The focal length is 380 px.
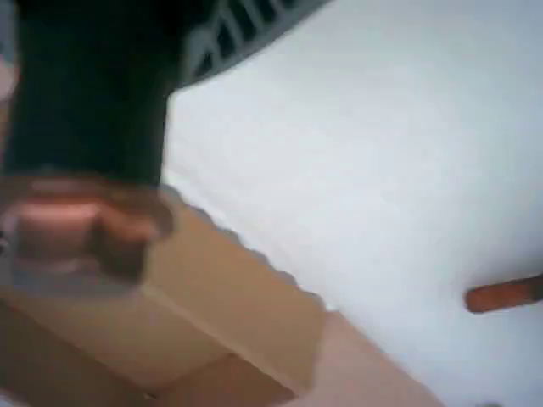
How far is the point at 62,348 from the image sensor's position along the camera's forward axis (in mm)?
247

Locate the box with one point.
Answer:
(230, 289)

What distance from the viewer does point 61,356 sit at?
9.57 inches

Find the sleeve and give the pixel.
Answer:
[86, 94]
